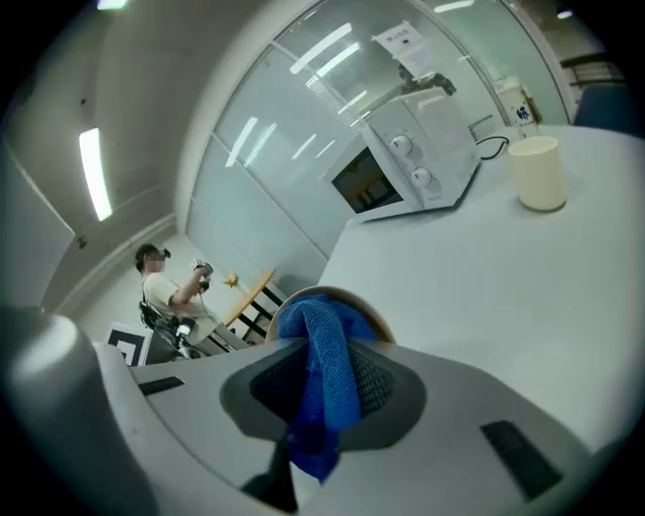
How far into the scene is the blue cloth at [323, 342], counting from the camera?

~79 mm

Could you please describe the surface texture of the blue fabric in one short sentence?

The blue fabric has a fine, bumpy woven texture.

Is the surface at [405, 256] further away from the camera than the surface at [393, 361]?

yes

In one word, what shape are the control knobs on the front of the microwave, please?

Round

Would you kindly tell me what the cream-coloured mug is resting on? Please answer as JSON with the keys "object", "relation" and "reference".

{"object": "cream-coloured mug", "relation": "on", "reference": "white table"}

